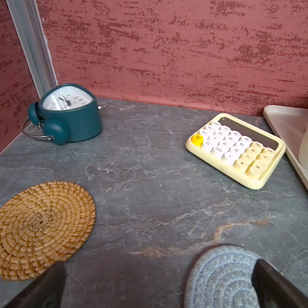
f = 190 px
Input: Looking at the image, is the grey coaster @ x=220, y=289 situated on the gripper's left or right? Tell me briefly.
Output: Right.
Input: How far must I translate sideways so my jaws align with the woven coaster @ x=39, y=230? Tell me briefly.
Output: Maybe 4.9 inches left.
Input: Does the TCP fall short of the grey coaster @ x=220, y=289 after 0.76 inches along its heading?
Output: Yes
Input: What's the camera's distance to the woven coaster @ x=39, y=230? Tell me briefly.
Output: Its depth is about 7.9 inches.
